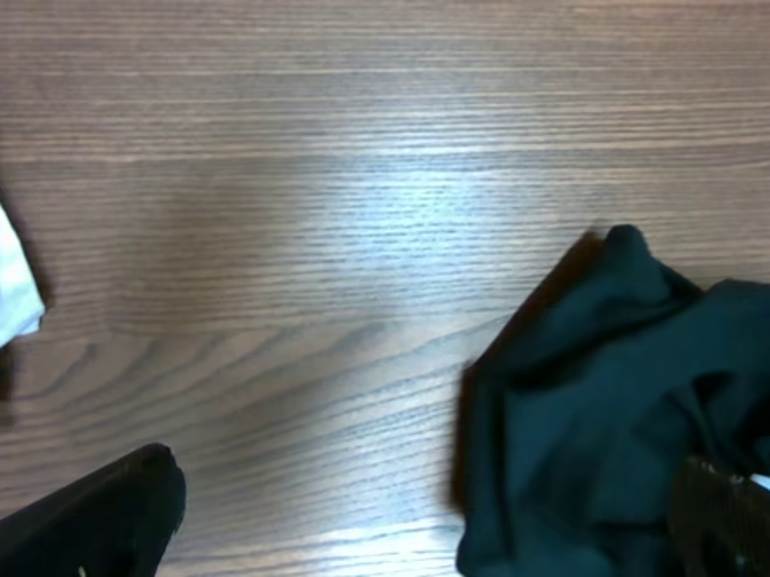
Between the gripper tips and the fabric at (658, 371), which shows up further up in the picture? the fabric at (658, 371)
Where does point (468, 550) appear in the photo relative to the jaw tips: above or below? below
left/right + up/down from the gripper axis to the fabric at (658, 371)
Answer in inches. right 5.1in, then down 3.7in
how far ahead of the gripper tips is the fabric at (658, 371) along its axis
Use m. about 0.168m
